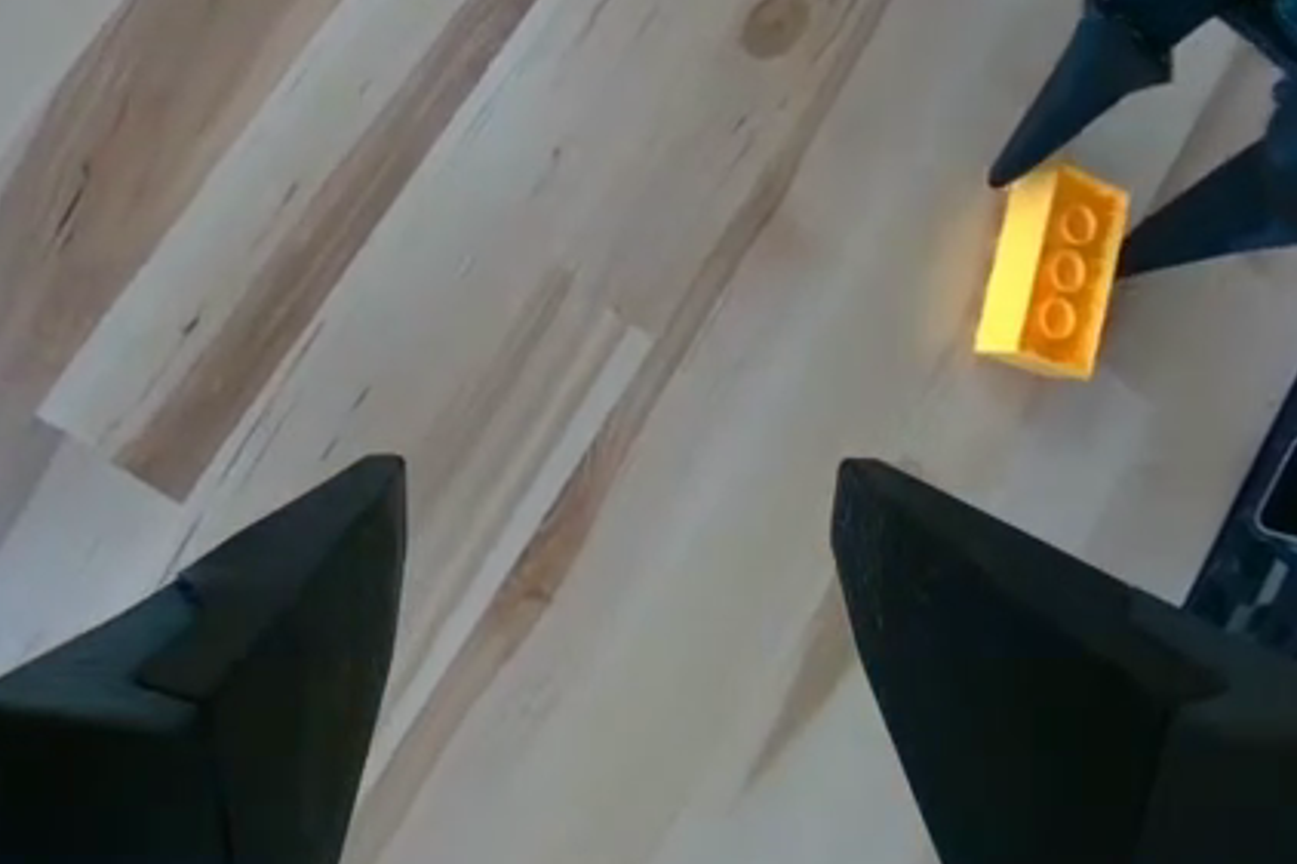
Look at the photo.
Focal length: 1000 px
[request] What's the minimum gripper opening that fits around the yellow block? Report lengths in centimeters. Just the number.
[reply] 3.7
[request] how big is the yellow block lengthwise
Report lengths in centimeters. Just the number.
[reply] 6.8
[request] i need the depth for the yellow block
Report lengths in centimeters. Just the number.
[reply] 32.0
